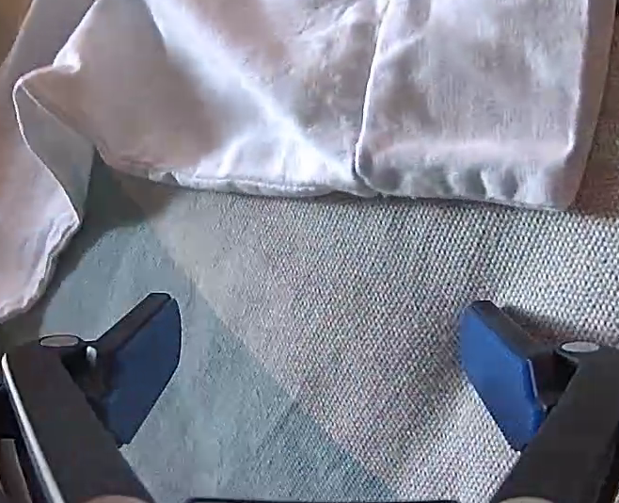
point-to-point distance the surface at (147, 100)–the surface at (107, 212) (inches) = 2
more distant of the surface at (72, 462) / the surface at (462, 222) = surface at (462, 222)
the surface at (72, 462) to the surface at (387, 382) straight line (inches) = 4
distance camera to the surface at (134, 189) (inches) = 9
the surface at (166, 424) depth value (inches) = 8
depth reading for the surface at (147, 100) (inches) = 9
